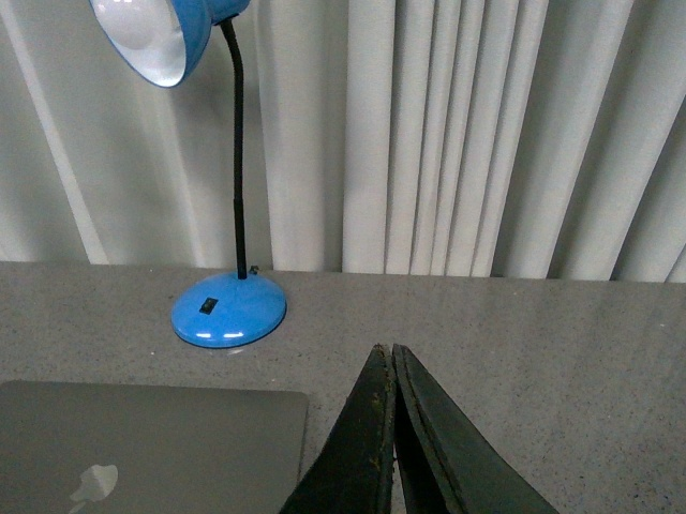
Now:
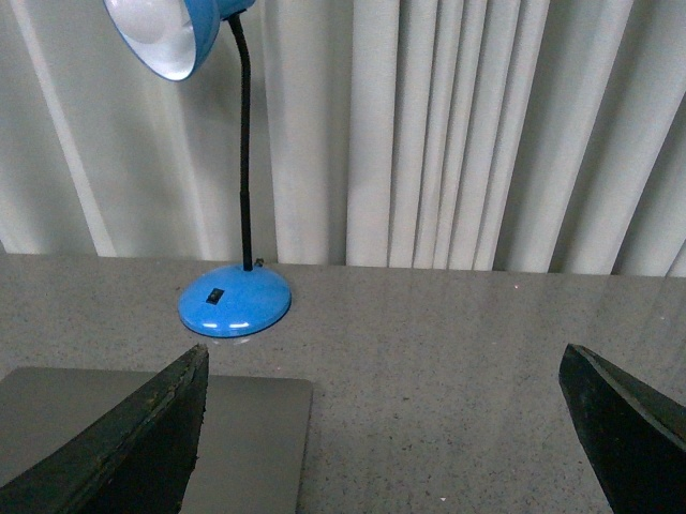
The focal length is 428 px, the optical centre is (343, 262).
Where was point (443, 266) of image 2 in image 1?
[440, 272]
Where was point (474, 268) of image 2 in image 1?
[472, 274]
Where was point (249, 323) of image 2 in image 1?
[243, 333]
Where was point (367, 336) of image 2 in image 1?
[363, 346]
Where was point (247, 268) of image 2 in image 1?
[241, 276]
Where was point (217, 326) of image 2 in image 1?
[210, 336]
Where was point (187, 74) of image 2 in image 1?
[177, 80]
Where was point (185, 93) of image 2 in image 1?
[177, 99]
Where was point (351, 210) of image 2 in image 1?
[347, 216]
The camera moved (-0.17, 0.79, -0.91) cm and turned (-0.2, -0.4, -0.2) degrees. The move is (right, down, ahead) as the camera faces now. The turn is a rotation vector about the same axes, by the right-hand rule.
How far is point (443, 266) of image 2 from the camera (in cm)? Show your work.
Same point in image 1: (440, 272)
Lens distortion: small
Corrected for the turn = (440, 272) rotated by (0.2, 0.4, 0.2) degrees = (443, 271)
Shift in y = 271 - 266 = 5 px, too small to triangulate
Estimated depth ≈ 62.5 cm
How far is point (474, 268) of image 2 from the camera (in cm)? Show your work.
Same point in image 1: (472, 274)
Lens distortion: small
Corrected for the turn = (472, 274) rotated by (0.2, 0.4, 0.2) degrees = (475, 273)
Shift in y = 273 - 268 = 5 px, too small to triangulate
Estimated depth ≈ 62.4 cm
